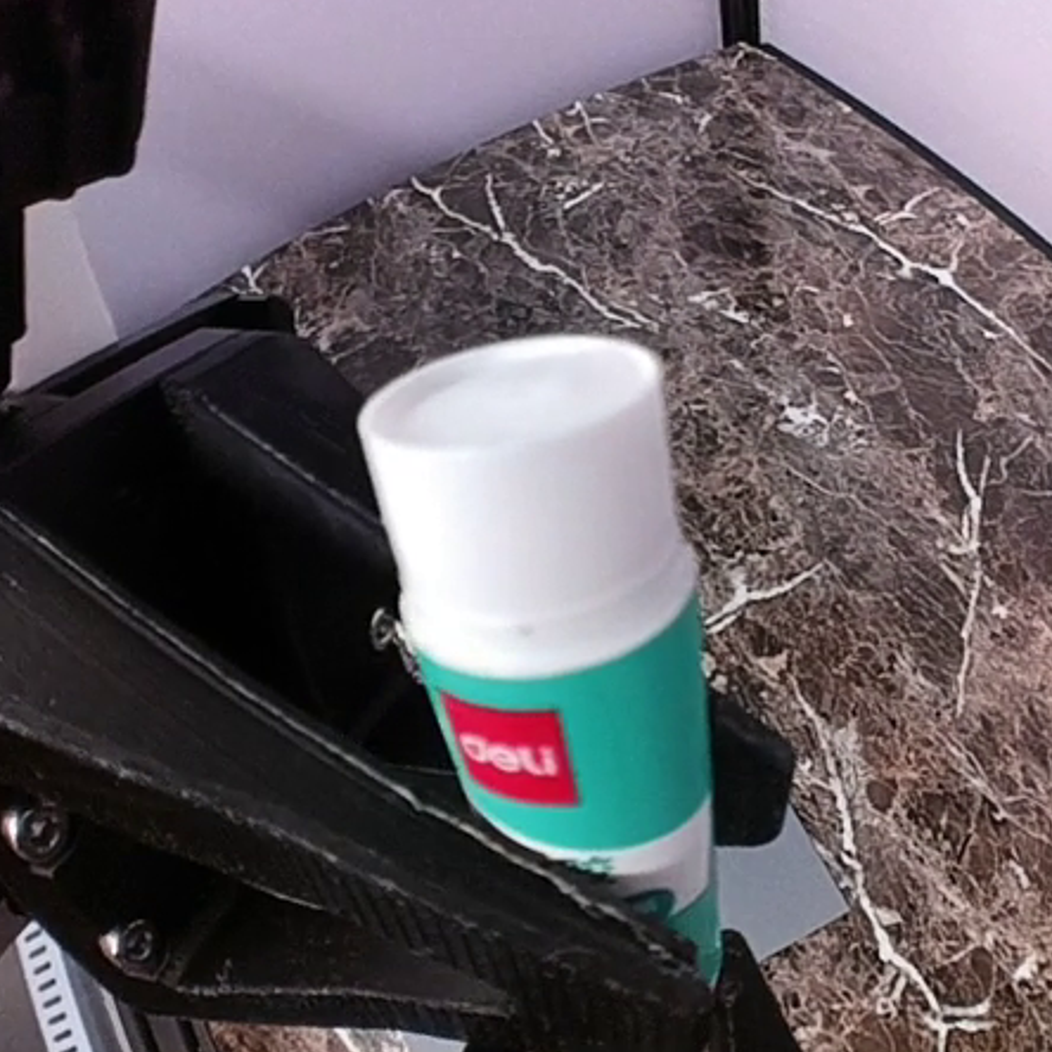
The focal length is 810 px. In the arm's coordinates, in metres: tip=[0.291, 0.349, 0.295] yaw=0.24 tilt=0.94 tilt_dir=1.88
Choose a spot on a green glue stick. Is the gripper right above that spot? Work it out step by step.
Green glue stick: at (520, 456)
Where the gripper would land: (629, 966)
Offset right in the picture ≈ 0.001 m
Offset up in the picture ≈ 0.028 m
Picture right, in the arm's axes = (cos(yaw), sin(yaw)) = (cos(0.24), sin(0.24)) = (0.971, 0.238)
Picture up, in the arm's axes = (-sin(yaw), cos(yaw)) = (-0.238, 0.971)
Move = offset right × picture right + offset up × picture up = 0.001 × (0.971, 0.238) + 0.028 × (-0.238, 0.971) = (-0.006, 0.027) m
New position = tip + move = (0.291, 0.349) + (-0.006, 0.027) = (0.285, 0.376) m
Distance to move = √((-0.006)² + 0.027²) = 0.028 m
Lined up (within 0.02 m)? 0.028 ≥ 0.02, so no
